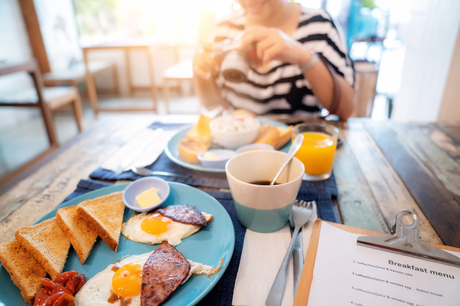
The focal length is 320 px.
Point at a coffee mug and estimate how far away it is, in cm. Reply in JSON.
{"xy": [263, 197], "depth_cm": 37.6}
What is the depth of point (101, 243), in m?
0.397
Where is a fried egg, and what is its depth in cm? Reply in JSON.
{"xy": [158, 229], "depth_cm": 40.0}
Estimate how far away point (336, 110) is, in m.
0.797
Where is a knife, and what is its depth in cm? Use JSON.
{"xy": [297, 257], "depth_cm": 37.1}
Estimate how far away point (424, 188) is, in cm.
49.6
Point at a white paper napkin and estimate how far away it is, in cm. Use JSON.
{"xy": [145, 154], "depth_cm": 61.2}
